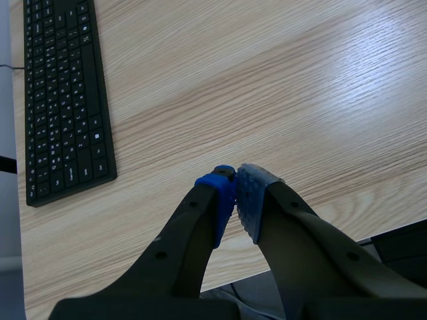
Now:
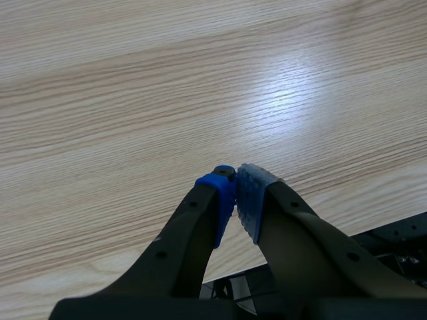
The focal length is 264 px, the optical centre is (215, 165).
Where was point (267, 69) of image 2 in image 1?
[402, 36]
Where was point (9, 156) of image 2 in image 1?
[189, 152]
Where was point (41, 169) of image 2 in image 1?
[215, 158]
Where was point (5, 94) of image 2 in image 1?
[174, 105]
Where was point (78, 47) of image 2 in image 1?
[219, 57]
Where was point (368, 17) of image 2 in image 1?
out of view
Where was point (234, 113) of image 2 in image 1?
[373, 85]
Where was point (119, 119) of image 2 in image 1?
[267, 109]
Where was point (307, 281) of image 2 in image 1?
on the gripper
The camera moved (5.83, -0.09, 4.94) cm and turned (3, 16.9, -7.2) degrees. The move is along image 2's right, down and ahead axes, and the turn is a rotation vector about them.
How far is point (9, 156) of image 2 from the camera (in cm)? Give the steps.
Same point in image 1: (189, 152)
Lens distortion: small
Corrected for the turn = (189, 152) rotated by (-3, -16.9, 7.2) degrees = (107, 157)
Parallax in x = 107 - 9 = 98 px
Pixels from centre = 107 - 215 = -108 px
Depth = (focal length × move right - pixels from centre × move ahead) / parallax = (264 × 5.83 - (-108) × 4.94) / 98 = (1539.12 - (-533.52)) / 98 = 2072.64 / 98 = 21.1 cm
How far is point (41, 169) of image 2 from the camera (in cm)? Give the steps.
Same point in image 1: (215, 158)
Lens distortion: small
Corrected for the turn = (215, 158) rotated by (-3, -16.9, 7.2) degrees = (135, 167)
Parallax in x = 135 - 41 = 94 px
Pixels from centre = 135 - 215 = -80 px
Depth = (focal length × move right - pixels from centre × move ahead) / parallax = (264 × 5.83 - (-80) × 4.94) / 94 = (1539.12 - (-395.2)) / 94 = 1934.32 / 94 = 20.6 cm
